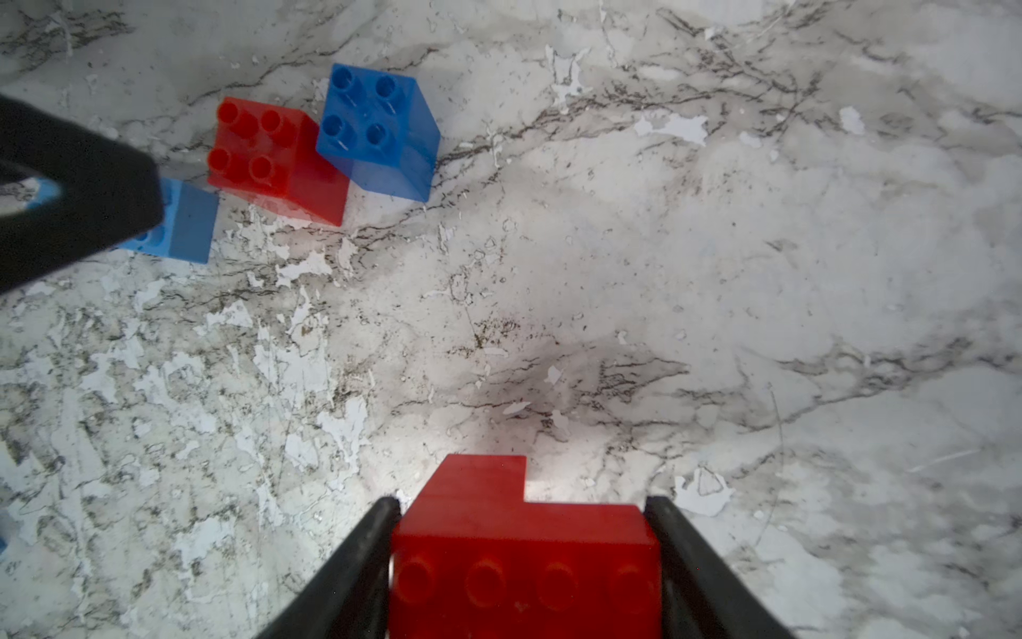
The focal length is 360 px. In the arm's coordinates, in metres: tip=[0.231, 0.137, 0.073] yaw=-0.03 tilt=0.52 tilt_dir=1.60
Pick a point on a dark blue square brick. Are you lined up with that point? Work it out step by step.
Dark blue square brick: at (378, 140)
Spot straight below the gripper: (515, 522)
Error right in the image ~ -0.053 m
Error up in the image ~ 0.112 m
Image right, in the arm's axes = (cos(yaw), sin(yaw)) = (cos(-0.03), sin(-0.03)) = (1.000, -0.030)
Image up, in the arm's axes = (-sin(yaw), cos(yaw)) = (0.030, 1.000)
Move = error right * image right + error up * image up = -0.053 * (1.000, -0.030) + 0.112 * (0.030, 1.000) = (-0.050, 0.114) m
Target = tip + move = (0.231, 0.137) + (-0.050, 0.114) = (0.181, 0.251) m
Length of the move = sqrt((-0.050)**2 + 0.114**2) = 0.124 m
Lined up (within 0.02 m)? 0.124 >= 0.02, so no
